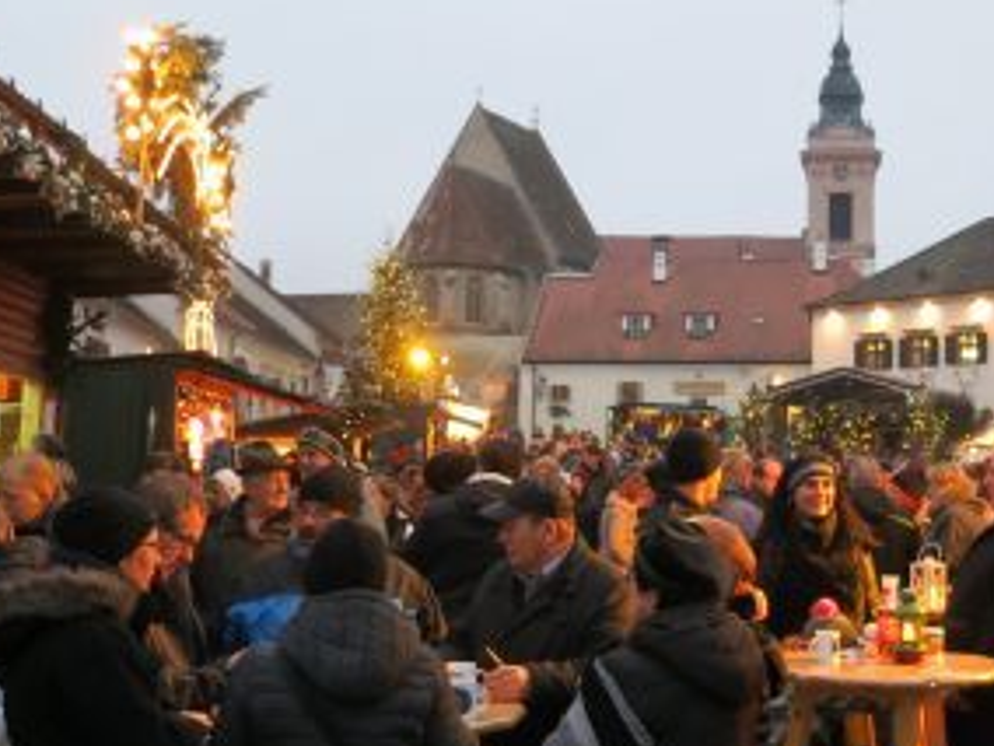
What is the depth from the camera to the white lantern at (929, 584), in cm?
750.4
